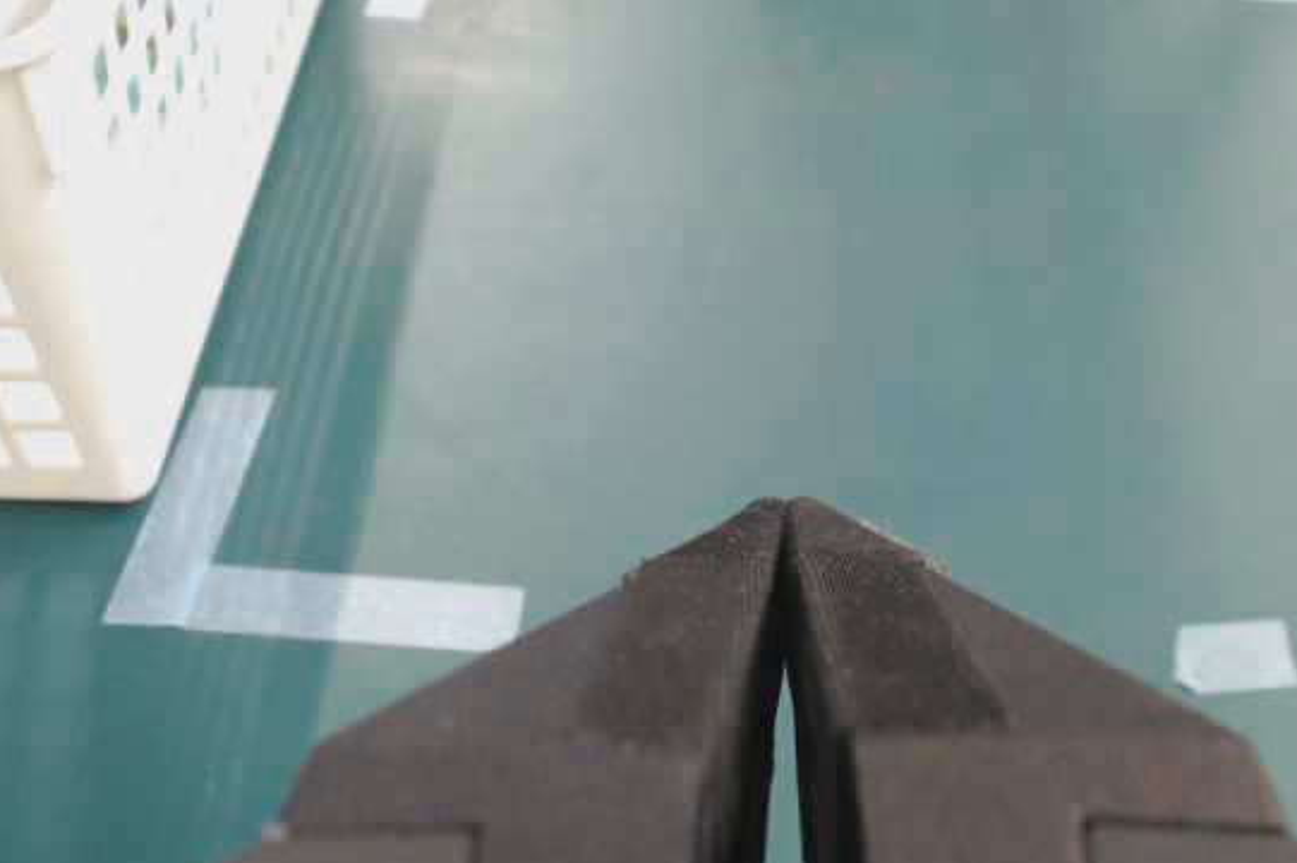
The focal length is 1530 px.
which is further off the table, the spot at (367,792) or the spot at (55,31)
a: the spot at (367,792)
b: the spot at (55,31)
a
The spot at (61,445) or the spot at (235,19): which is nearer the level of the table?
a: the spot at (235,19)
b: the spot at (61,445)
b
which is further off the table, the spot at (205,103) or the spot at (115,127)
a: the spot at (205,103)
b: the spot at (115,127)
b
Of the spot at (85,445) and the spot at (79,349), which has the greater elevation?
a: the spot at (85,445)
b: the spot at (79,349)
b
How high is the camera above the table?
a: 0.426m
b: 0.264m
b
